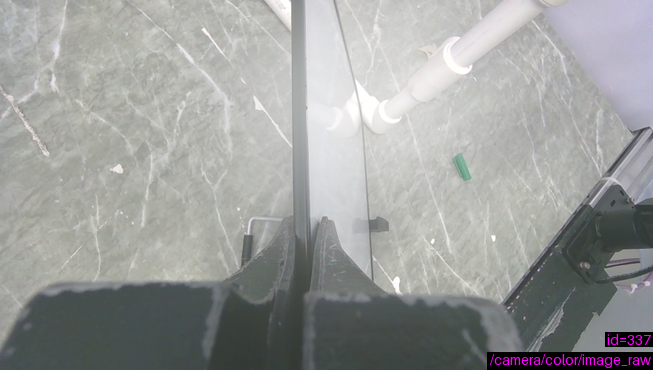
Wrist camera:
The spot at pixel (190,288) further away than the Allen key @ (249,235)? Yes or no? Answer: no
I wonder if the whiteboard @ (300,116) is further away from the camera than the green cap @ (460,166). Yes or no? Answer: no
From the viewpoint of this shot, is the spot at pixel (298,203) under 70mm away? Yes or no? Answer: no
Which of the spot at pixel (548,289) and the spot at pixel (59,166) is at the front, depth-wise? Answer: the spot at pixel (59,166)
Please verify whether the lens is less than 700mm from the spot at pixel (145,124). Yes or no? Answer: yes
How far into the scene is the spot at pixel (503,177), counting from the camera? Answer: 525mm
